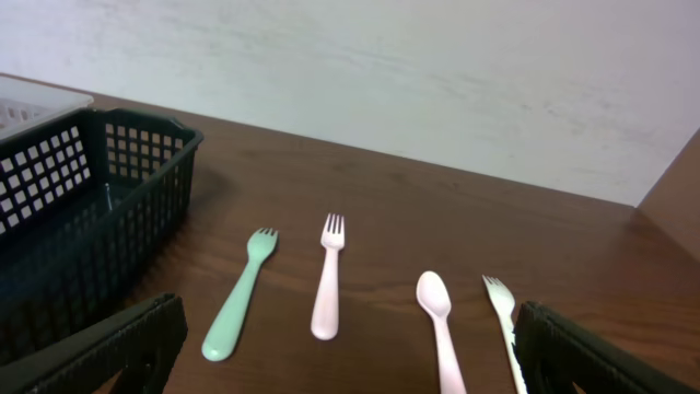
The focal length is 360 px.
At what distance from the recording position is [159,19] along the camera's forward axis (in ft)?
1.659

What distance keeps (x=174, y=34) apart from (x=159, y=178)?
0.341 meters

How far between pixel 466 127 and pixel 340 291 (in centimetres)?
37.3

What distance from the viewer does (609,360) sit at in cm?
6.5

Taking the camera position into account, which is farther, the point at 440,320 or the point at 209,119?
the point at 209,119

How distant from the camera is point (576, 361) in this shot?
7.2 centimetres

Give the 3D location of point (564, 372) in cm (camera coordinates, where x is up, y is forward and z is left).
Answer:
(-3.8, 7.6, -4.7)

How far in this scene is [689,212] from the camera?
1.796ft

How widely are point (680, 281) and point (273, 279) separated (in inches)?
20.33

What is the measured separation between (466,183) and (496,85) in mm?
155

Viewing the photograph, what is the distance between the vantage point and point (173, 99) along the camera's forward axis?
57.0 centimetres

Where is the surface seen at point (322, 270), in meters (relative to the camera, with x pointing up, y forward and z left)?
(-0.073, 0.344, 0.024)

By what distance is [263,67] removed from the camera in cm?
53.3

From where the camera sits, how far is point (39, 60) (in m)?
0.552

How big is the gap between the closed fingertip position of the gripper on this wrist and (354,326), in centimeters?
21.5

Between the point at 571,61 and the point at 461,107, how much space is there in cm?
16.5

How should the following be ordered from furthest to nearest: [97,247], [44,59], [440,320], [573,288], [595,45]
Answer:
[44,59] > [595,45] > [573,288] > [440,320] > [97,247]

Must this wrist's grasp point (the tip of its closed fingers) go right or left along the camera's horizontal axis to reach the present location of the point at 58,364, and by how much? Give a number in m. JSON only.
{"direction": "left", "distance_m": 0.049}

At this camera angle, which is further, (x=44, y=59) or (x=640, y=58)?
(x=44, y=59)

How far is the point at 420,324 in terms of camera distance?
0.313 metres

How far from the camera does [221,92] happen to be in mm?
559

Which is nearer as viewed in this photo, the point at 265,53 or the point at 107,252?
the point at 107,252

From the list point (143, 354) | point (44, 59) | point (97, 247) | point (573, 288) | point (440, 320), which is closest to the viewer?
point (143, 354)

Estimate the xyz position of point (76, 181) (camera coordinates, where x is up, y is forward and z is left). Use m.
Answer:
(0.014, 0.346, 0.267)

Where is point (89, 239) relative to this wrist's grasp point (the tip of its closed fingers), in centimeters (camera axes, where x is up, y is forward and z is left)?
(0.9, 11.7, 15.5)

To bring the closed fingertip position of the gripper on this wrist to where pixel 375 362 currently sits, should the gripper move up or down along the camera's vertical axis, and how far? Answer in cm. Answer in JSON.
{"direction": "down", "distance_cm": 9.4}

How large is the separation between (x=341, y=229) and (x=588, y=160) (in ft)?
1.539
